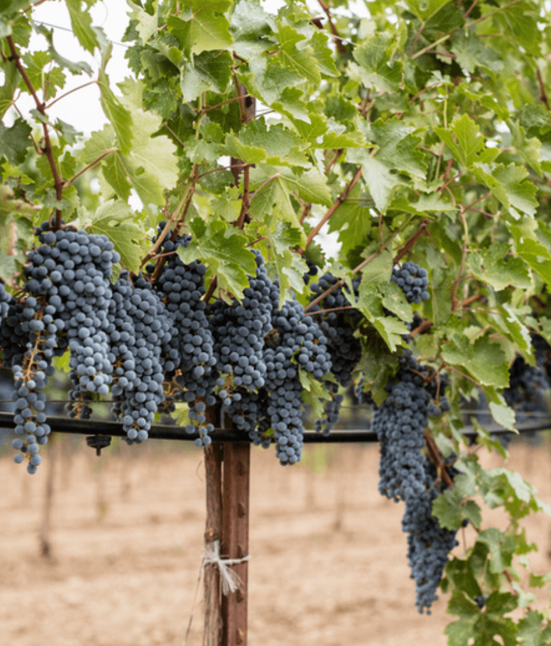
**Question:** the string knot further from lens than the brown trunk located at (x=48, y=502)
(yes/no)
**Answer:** no

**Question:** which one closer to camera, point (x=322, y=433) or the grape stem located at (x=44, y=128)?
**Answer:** the grape stem located at (x=44, y=128)

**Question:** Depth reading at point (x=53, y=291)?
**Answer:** 1.03 m

